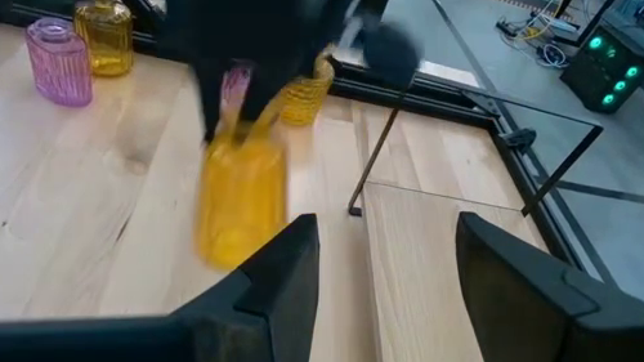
Along the camera's viewing axis, the spot at x=153, y=12 is 0.546 meters out.
Of the spot at x=600, y=241 and the spot at x=586, y=56, the one farther from the camera is the spot at x=586, y=56.
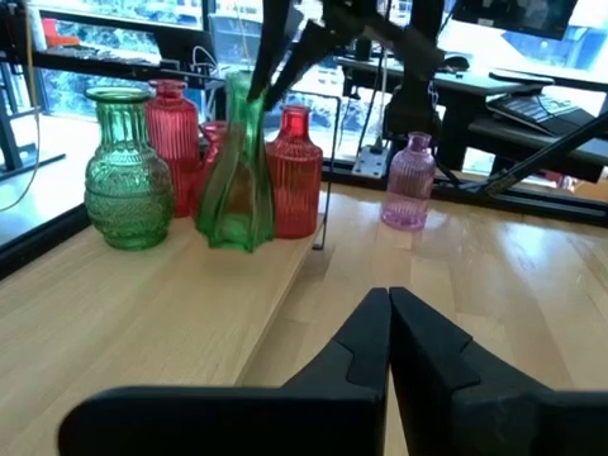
Along the camera's viewing axis, the spot at x=336, y=174 is 0.691 meters out.
Of the spot at x=269, y=278 and the spot at x=85, y=115, the one farther from the camera is the spot at x=85, y=115.
